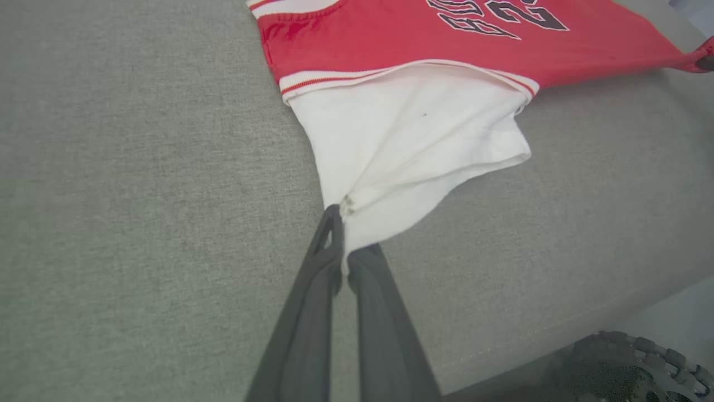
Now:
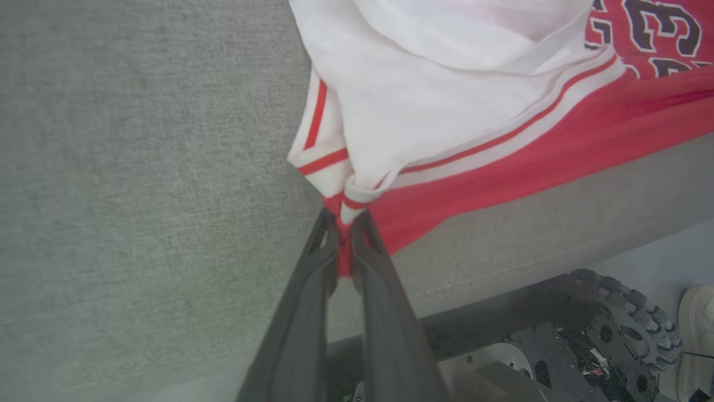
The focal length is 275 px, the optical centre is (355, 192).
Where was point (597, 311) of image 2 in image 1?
[637, 376]
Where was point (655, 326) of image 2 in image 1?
[702, 388]
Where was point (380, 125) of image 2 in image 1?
[419, 214]
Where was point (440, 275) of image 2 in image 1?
[481, 339]
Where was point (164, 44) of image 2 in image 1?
[256, 165]
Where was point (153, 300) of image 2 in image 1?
[241, 373]
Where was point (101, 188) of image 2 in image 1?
[206, 276]
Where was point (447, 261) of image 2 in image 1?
[485, 325]
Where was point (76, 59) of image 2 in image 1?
[191, 177]
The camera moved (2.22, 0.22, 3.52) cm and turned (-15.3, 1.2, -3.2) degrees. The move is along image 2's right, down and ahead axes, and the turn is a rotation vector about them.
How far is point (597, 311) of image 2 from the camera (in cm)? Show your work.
In image 1: (637, 376)
Lens distortion: too large to triangulate
Estimated depth ≈ 42.9 cm
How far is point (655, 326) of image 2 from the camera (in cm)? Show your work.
In image 1: (702, 388)
Lens distortion: too large to triangulate
Estimated depth ≈ 41.3 cm
